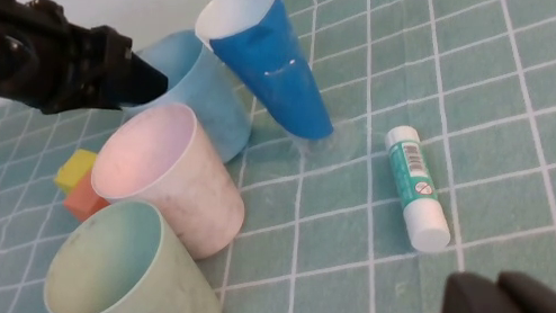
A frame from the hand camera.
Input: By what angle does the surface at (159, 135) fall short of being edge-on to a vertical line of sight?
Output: 35°.
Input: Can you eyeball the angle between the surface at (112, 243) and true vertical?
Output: 15°.
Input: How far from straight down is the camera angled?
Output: 50°.
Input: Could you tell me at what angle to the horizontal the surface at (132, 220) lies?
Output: 68°.
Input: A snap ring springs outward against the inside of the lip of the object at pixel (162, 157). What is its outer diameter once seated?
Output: 0.069m.
